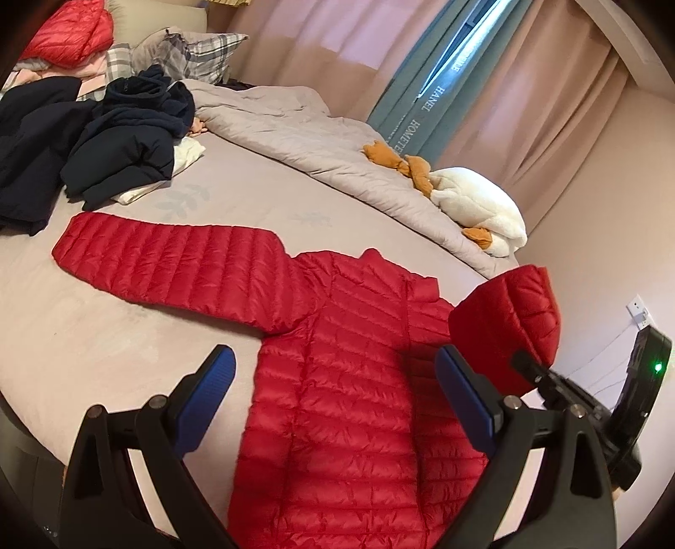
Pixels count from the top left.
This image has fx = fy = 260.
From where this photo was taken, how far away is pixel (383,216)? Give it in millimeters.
Approx. 767 mm
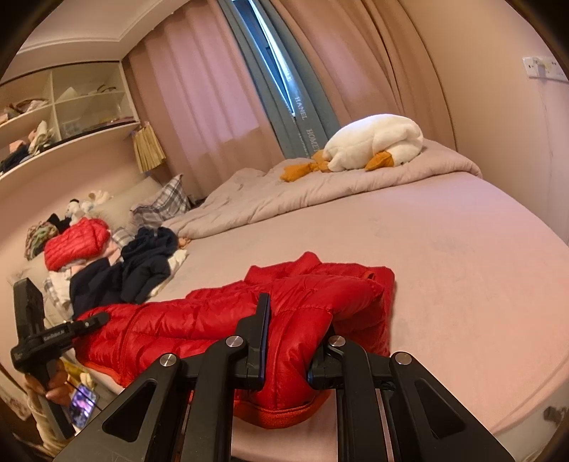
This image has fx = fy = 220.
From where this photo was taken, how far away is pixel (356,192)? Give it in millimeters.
Approx. 824 mm
